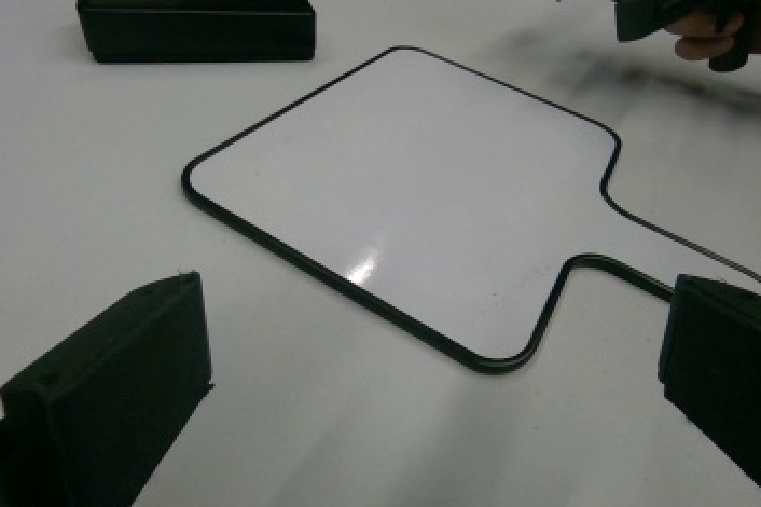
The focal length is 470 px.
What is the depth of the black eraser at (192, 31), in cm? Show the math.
Actual size ~ 12.1 cm
Endpoints: (82, 31), (313, 31)
Size in pixels = 313 - 82 = 231 px
Depth = focal length * actual size / size in pixels = 470 * 12.1 / 231 = 24.6 cm
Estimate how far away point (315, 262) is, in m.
0.178
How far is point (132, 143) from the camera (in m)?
0.213
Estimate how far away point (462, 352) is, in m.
0.161
